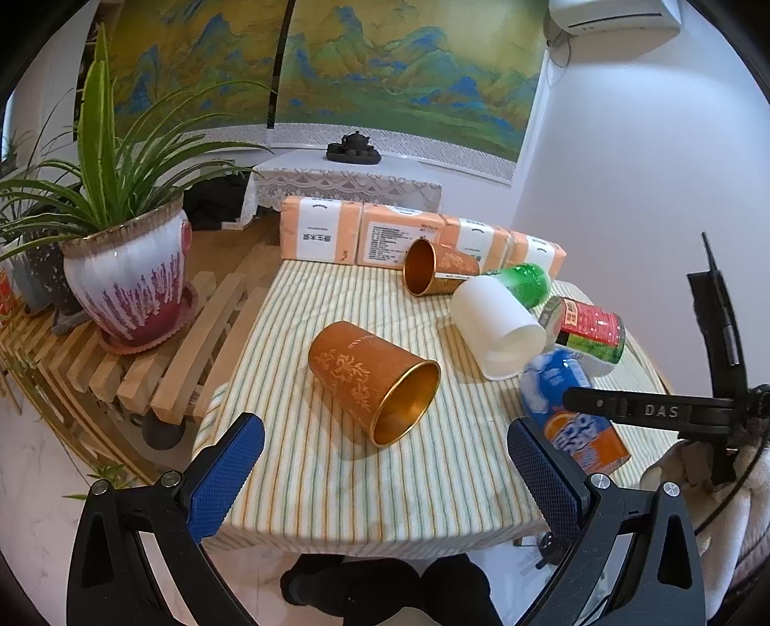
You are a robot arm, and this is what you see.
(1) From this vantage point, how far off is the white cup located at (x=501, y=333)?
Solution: 250 mm.
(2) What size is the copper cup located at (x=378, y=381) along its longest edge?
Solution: 102 mm.
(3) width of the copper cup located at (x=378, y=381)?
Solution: 57 mm.
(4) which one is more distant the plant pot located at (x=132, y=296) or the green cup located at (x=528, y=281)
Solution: The green cup.
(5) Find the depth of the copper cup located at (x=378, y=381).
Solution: 182 mm.
